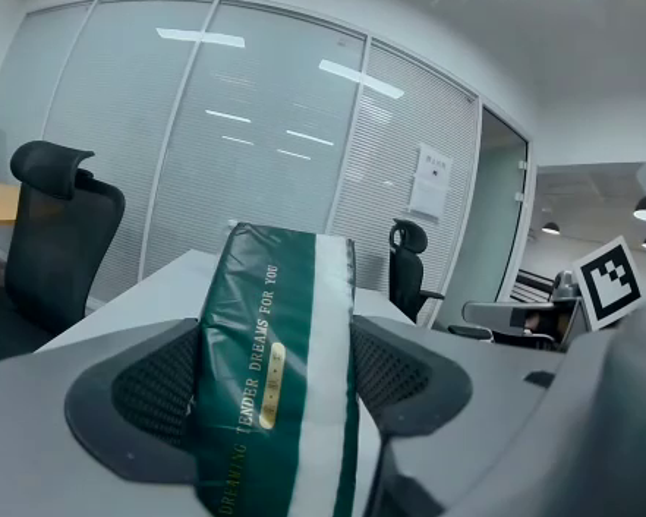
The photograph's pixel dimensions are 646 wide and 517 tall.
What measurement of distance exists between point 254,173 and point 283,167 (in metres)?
0.177

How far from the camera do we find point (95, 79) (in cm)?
65.9

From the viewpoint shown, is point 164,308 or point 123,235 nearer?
point 164,308

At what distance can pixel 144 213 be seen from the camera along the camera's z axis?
3.381ft

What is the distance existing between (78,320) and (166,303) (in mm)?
296

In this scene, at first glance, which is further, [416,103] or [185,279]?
[416,103]

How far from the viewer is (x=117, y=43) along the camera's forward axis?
62.1 cm

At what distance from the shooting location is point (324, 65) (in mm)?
1091

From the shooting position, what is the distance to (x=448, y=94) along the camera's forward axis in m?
1.396

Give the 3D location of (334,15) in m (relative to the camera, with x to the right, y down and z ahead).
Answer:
(0.189, -1.677, 1.012)

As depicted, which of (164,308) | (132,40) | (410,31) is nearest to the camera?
(164,308)

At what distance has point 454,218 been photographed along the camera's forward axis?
1.663 meters

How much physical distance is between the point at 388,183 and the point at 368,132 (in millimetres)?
361

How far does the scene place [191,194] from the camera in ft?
3.562

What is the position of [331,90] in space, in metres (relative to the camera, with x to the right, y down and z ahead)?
(0.099, -1.038, 1.148)

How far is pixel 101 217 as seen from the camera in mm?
420

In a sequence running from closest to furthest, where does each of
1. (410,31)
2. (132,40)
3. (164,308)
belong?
(164,308)
(132,40)
(410,31)

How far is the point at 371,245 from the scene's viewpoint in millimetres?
1492

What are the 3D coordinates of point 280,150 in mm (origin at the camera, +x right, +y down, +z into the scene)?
(-233, -629, 1164)

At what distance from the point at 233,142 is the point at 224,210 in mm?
405

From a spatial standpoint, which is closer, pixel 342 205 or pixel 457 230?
pixel 342 205

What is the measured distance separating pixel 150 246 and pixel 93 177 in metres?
0.768

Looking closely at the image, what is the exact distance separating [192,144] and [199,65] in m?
0.532
